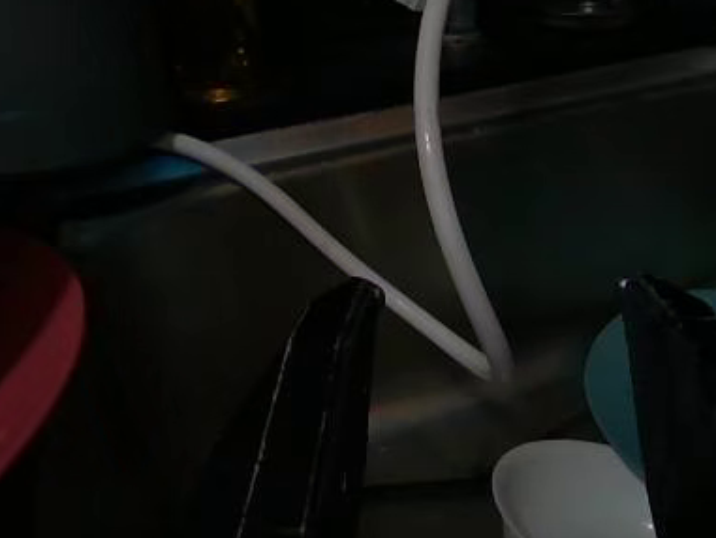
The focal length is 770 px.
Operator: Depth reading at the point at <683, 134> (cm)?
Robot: 46.7 centimeters
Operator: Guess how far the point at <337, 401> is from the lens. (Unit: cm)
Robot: 8.2 centimeters
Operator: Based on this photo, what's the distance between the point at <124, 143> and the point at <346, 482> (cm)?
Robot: 32.0 centimeters
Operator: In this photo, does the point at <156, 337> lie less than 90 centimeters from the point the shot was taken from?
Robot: yes
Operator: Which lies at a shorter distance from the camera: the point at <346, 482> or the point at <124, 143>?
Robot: the point at <346, 482>
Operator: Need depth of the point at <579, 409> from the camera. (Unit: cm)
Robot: 48.5 centimeters
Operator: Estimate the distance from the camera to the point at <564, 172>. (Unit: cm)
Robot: 45.7 centimeters
